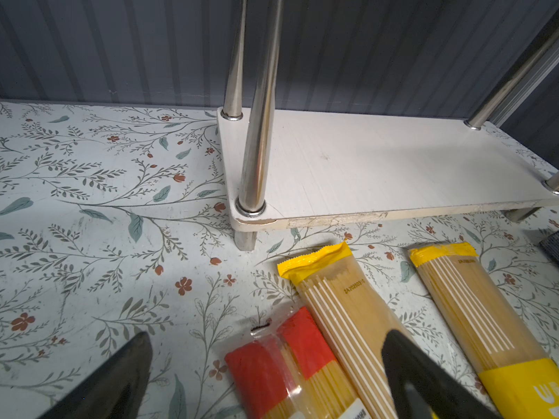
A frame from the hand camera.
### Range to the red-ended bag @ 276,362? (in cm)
Its depth is about 18.0 centimetres.

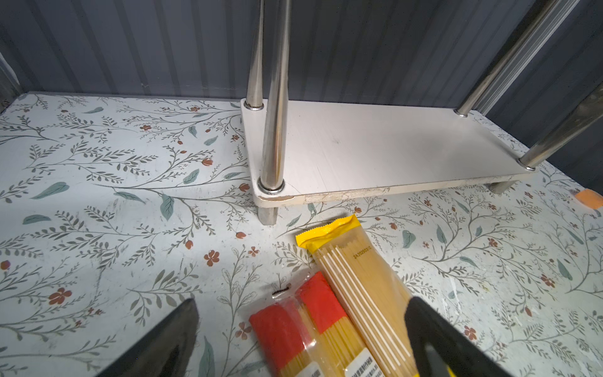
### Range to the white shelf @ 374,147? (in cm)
Its depth is about 32.4 centimetres.

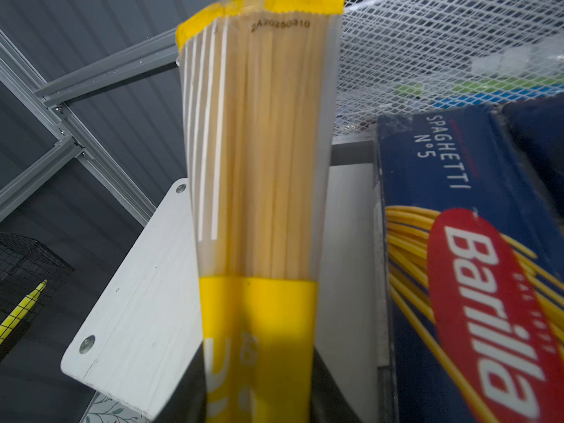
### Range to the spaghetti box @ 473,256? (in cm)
Its depth is about 10.5 centimetres.

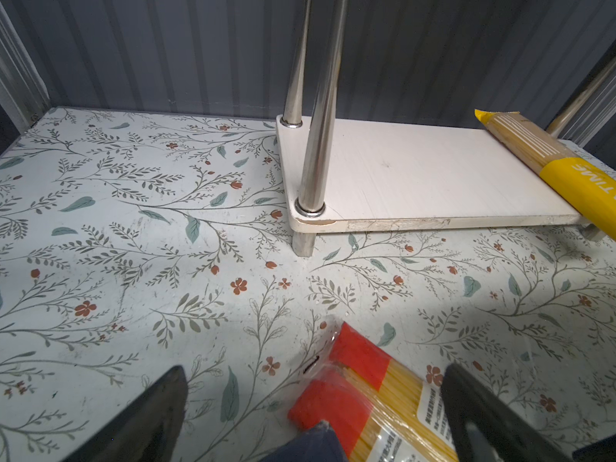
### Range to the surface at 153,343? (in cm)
Its depth is about 21.8 centimetres.

